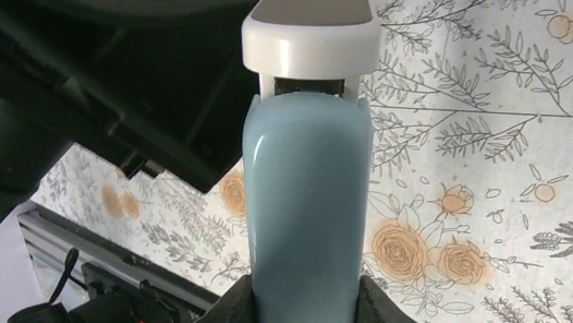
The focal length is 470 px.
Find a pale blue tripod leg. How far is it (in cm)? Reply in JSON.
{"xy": [306, 128], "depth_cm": 9.9}
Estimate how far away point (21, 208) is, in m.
0.735
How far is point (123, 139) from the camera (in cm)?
14.8
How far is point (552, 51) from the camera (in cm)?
21.1
